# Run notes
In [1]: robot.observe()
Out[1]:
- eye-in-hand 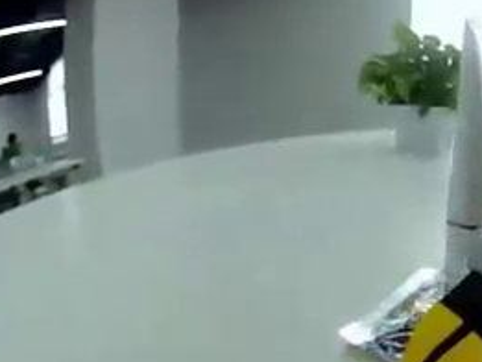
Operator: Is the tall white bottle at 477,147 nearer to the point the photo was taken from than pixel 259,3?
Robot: yes
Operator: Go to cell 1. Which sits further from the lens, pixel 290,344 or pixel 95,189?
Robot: That's pixel 95,189.
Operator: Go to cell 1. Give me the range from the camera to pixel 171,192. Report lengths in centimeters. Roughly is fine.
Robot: Roughly 62 cm from the viewpoint.
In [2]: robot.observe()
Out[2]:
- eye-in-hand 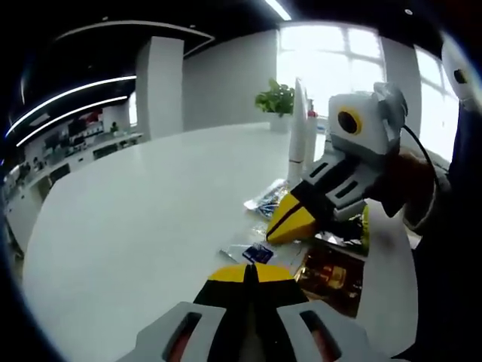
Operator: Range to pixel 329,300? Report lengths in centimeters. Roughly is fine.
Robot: The depth is 9 cm.
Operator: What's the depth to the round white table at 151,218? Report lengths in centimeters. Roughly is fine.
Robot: 18 cm from the camera.
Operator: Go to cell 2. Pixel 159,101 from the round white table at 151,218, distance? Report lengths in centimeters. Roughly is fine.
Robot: Just about 287 cm.
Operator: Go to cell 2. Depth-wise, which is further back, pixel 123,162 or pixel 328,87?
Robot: The more distant is pixel 328,87.
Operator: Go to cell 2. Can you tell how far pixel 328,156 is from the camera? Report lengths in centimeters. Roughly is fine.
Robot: It's about 17 cm away.
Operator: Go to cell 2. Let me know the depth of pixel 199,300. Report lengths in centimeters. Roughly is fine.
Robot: Looks like 6 cm.
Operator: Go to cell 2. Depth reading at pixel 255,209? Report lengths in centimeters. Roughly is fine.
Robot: 20 cm or so.
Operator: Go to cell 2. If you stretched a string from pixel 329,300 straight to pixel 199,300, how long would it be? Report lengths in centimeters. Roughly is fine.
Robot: Estimated: 9 cm.
